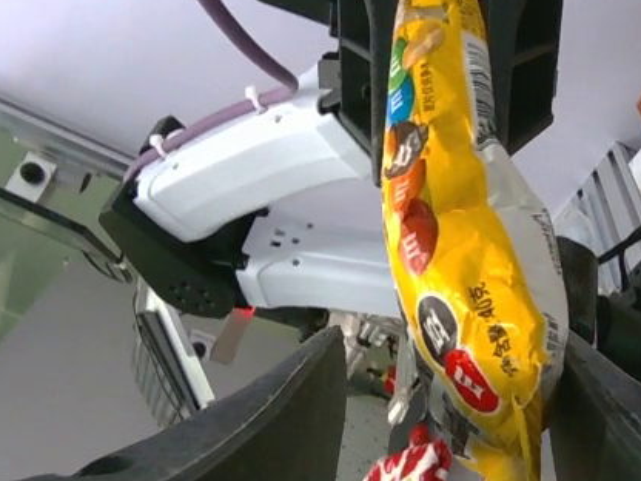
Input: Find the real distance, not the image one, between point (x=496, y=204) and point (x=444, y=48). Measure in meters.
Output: Around 0.030m, point to point.
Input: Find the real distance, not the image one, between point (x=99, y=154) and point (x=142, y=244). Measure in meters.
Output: Around 0.386m, point to point.
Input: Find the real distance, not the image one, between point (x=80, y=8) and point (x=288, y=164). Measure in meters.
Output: Around 0.447m, point to point.
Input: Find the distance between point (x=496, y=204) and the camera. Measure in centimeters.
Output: Point (x=496, y=204) sits about 11.0cm away.
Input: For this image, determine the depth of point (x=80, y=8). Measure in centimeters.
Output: The depth is 74.1cm.
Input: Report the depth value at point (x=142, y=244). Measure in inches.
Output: Point (x=142, y=244) sits about 19.0in away.
